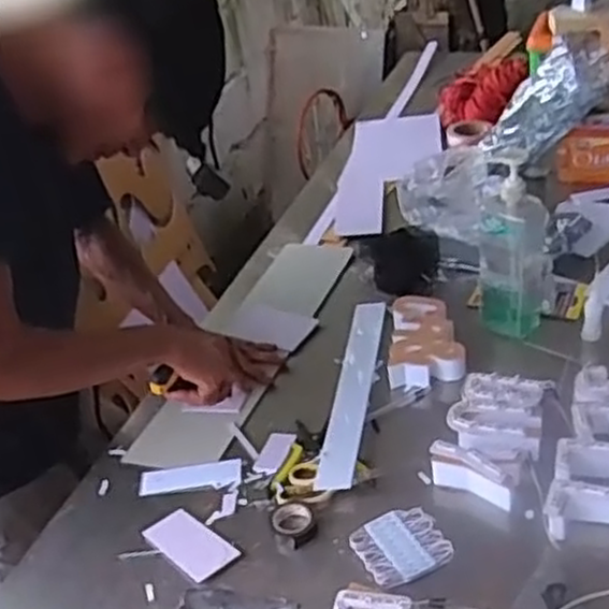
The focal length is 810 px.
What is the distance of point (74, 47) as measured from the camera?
1.154m

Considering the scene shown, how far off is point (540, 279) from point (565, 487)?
39.7 cm

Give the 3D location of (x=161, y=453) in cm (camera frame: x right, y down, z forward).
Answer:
(-19.8, 21.2, 116.2)

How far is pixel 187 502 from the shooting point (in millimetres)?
1072

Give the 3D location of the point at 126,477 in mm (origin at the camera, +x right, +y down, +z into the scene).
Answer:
(-243, 241, 1144)

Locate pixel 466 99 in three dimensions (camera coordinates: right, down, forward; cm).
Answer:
(39.3, -47.8, 201.6)

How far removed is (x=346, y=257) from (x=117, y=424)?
501 mm

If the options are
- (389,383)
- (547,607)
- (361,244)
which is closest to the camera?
(547,607)

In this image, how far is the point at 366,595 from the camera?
83.3 cm

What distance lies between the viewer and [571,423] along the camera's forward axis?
105.3 centimetres

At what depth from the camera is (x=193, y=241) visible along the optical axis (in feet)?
8.854

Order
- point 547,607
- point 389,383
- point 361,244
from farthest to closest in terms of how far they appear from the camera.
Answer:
point 361,244, point 389,383, point 547,607

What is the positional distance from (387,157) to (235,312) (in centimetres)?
63.5

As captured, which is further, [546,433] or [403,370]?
[403,370]

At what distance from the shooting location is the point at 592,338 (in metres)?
1.219

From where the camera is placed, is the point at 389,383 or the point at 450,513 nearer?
the point at 450,513

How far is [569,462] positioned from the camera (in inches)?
37.94

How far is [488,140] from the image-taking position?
1.686m

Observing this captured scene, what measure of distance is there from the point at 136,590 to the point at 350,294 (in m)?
0.655

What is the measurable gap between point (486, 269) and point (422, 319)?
125mm

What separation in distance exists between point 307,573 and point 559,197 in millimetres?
1106

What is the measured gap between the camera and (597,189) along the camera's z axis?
1626mm

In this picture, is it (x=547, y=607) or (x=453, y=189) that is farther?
(x=453, y=189)
